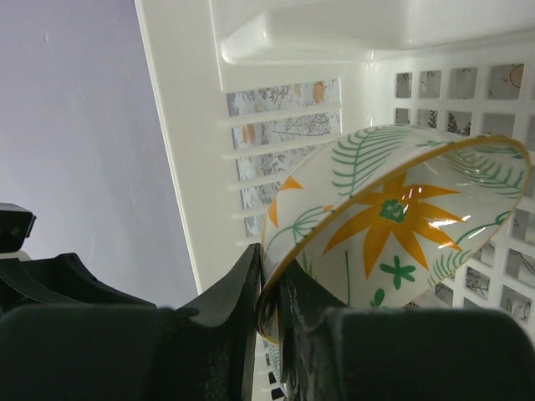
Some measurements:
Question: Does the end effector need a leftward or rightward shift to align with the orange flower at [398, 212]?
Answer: right

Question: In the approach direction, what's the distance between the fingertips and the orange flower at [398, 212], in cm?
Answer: 2.3 cm

